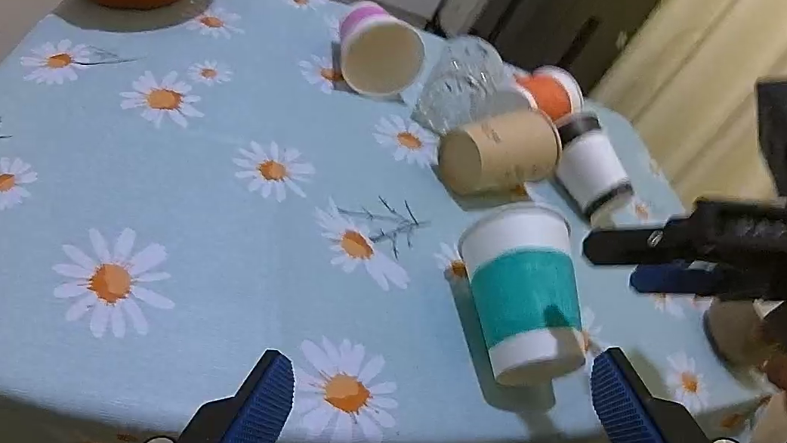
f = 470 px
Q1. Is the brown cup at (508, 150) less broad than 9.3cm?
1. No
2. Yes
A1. 2.

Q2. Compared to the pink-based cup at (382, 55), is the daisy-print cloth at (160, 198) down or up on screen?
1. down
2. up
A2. 1.

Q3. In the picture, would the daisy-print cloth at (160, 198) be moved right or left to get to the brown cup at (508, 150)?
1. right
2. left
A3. 1.

